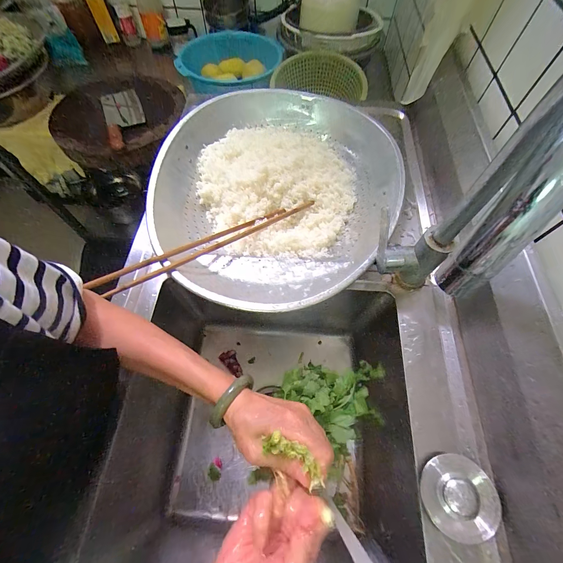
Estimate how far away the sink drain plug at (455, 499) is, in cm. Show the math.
Opposite edges: (459, 454), (459, 543)
Real span ≈ 10.6 cm
Span in the image = 543 − 454 = 89 px
Focal length ≈ 270 px
Depth = focal length × real span / span in the image = 270 × 10.6 / 89 = 32.2 cm
